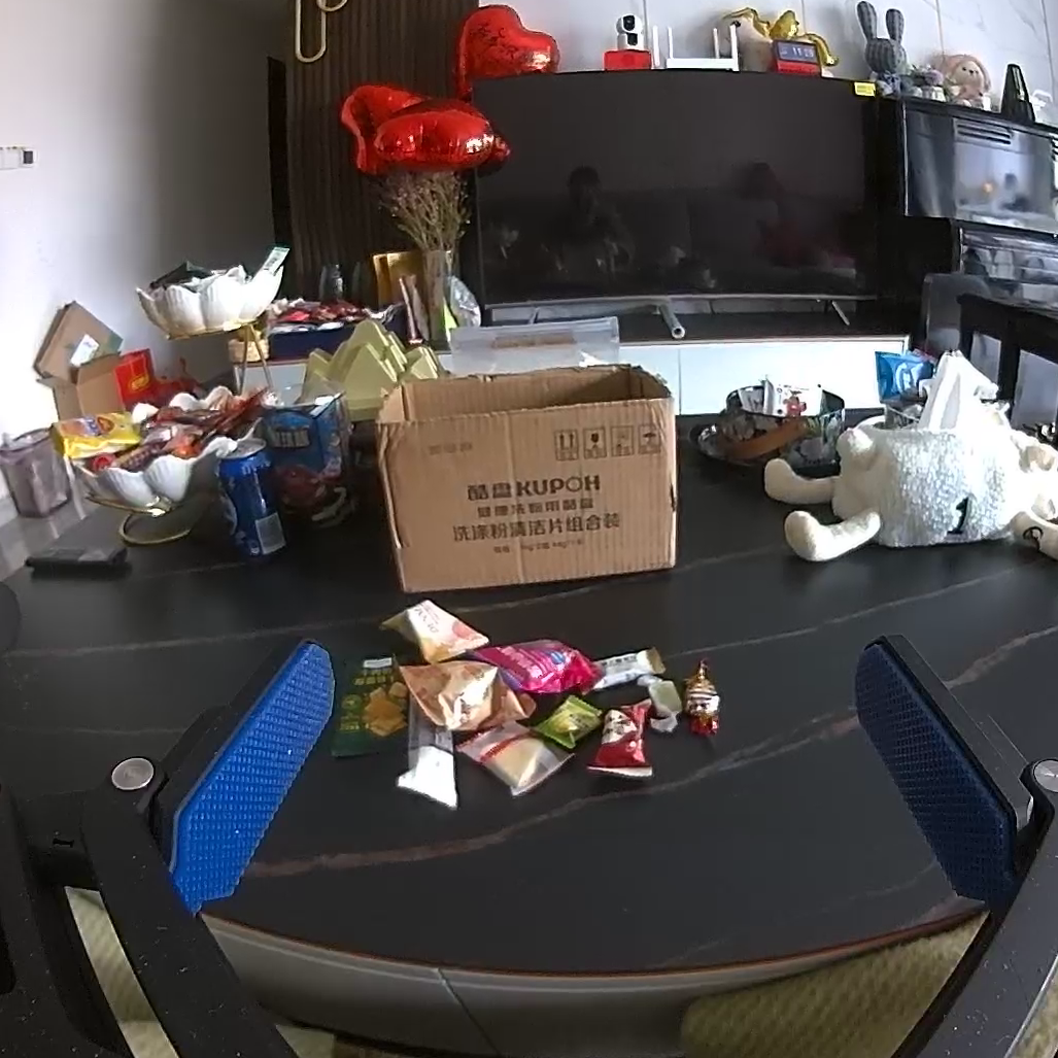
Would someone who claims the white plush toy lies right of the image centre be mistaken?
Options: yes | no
no
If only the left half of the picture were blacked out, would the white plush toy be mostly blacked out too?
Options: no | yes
no
